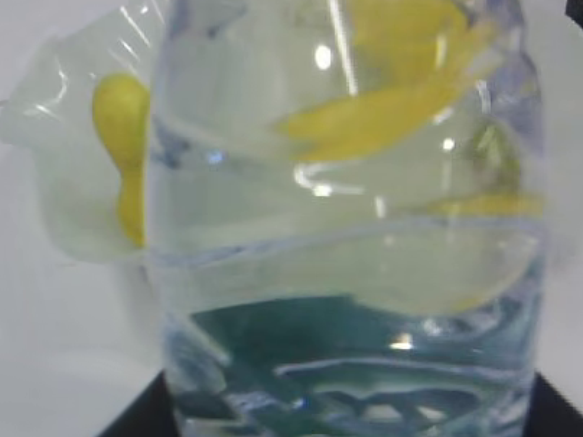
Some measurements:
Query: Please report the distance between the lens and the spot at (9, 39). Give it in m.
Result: About 0.414 meters
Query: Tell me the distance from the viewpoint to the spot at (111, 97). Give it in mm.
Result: About 177 millimeters
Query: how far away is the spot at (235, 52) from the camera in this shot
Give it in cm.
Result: About 32.8 centimeters
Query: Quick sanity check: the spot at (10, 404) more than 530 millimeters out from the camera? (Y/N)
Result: N
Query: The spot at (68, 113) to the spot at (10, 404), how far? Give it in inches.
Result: About 4.1 inches
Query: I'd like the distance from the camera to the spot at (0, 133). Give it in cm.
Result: About 24.3 centimeters
